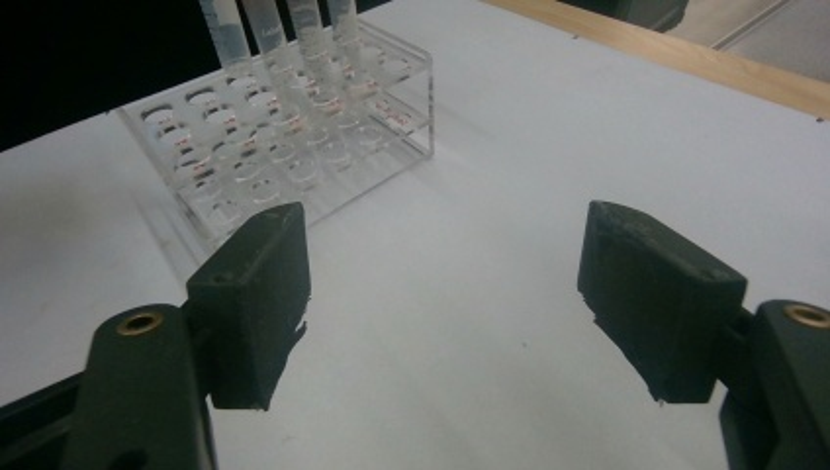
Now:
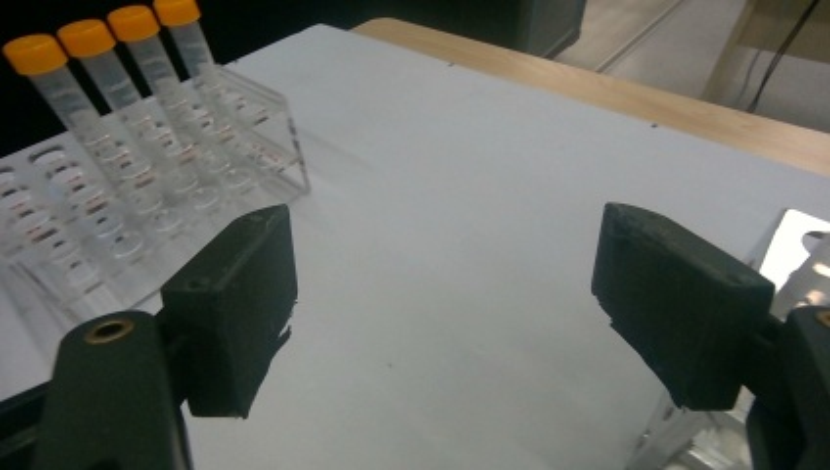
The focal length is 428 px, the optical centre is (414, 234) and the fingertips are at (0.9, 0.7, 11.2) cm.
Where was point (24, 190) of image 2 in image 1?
[182, 128]
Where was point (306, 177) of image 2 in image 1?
[432, 141]
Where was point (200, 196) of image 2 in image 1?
[330, 151]
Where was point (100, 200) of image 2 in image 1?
[251, 146]
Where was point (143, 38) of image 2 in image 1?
out of view
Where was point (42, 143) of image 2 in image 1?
[197, 81]
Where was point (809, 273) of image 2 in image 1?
out of view
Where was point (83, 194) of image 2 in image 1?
[234, 137]
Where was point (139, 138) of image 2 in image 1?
[284, 85]
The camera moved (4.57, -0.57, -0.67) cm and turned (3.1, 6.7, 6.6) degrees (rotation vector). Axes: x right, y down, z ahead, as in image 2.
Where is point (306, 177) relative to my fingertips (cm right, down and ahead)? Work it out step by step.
Same point in image 1: (432, 141)
Lens distortion: small
Without the rotation = (432, 141) rotated by (-3.1, -6.7, -6.6) degrees = (373, 166)
Shift in x = 373 - 306 = 67 px
Pixels from centre = 373 - 414 = -41 px
Depth = (focal length × move right - pixels from centre × move ahead) / shift = (428 × 4.57 - (-41) × (-0.67)) / 67 = (1955.96 - 27.47) / 67 = 1928.49 / 67 = 28.8 cm
Right of the camera = (x - centre x) × depth / focal length = (306 - 414) × 28.8 / 428 = -7.3 cm
Down from the camera = (y - centre y) × depth / focal length = (177 - 234) × 28.8 / 428 = -3.8 cm
Offset = (right, down, depth) - fingertips = (-7.3, -3.8, 28.8) - (0.9, 0.7, 11.2) = (-8.2, -4.5, 17.6) cm
Is that point where the fingertips would close? no
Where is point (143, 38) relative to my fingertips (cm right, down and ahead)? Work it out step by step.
Same point in image 1: out of view, so can't triangulate
Estimated depth ≈ 22.6 cm
Right of the camera ≈ -14.5 cm
Down from the camera ≈ -10.5 cm
Offset = (right, down, depth) - fingertips = (-14.5, -10.5, 22.6) - (0.9, 0.7, 11.2) = (-15.4, -11.2, 11.4) cm
Is that point where the fingertips would close? no
